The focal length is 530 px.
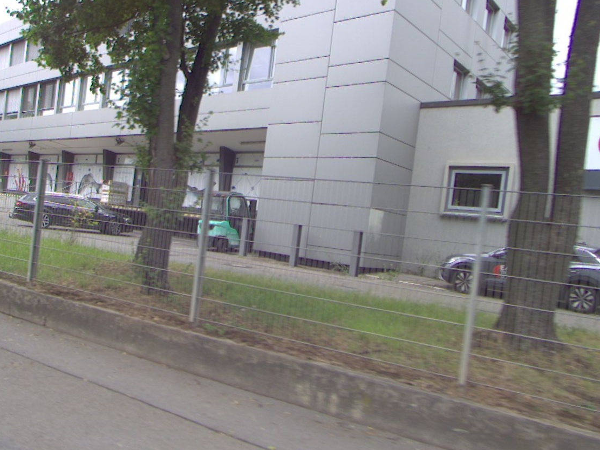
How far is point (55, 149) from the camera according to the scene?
33.0m

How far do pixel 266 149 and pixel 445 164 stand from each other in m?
5.93

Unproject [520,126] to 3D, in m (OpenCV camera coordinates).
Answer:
(1.95, -0.84, 5.12)

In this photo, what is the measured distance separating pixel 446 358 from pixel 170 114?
3840 millimetres

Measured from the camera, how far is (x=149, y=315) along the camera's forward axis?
538cm

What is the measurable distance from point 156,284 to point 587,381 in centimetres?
420

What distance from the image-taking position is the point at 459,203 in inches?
837

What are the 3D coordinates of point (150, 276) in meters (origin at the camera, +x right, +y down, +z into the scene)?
(-1.72, 0.57, 5.95)

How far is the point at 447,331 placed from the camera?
18.8 feet

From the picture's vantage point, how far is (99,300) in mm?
5812

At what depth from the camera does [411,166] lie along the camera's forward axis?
18181 millimetres

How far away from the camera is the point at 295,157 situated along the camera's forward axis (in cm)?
1816

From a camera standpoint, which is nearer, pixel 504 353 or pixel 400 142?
pixel 504 353

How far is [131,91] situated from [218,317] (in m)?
2.68

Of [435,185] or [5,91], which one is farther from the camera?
[5,91]

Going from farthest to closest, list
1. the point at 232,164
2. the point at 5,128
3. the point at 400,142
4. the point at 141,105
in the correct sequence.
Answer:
the point at 5,128 → the point at 232,164 → the point at 400,142 → the point at 141,105

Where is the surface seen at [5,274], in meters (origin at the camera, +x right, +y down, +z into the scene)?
(-3.96, 0.64, 6.69)

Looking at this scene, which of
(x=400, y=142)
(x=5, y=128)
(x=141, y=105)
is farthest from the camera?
(x=5, y=128)

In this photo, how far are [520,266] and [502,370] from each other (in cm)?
116

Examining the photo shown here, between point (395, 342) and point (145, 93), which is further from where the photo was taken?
point (145, 93)

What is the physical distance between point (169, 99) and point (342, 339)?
3.25 meters

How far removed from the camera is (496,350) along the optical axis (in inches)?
203

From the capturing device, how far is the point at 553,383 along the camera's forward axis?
450cm
